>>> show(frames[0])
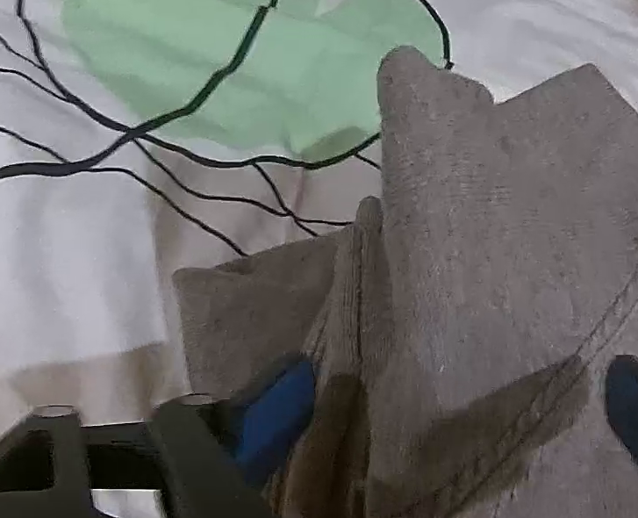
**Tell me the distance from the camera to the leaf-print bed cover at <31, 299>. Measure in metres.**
0.191 m

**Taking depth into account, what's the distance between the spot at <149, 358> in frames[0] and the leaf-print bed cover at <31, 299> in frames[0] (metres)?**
0.042 m

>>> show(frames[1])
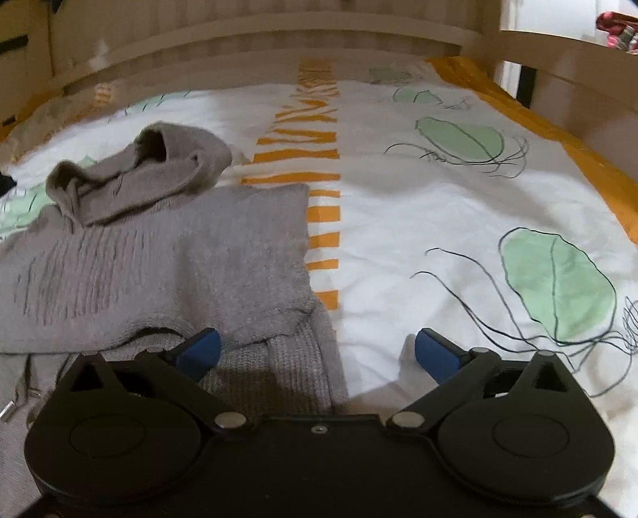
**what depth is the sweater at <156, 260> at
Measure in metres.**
0.174 m

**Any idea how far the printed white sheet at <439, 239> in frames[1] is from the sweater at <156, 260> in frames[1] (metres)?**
0.189 m

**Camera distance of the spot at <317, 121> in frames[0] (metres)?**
0.280 m

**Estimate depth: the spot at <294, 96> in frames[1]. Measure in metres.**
0.527 m

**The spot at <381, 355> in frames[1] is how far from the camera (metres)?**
0.133 m

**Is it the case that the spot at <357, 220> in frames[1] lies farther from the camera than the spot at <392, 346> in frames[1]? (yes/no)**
yes

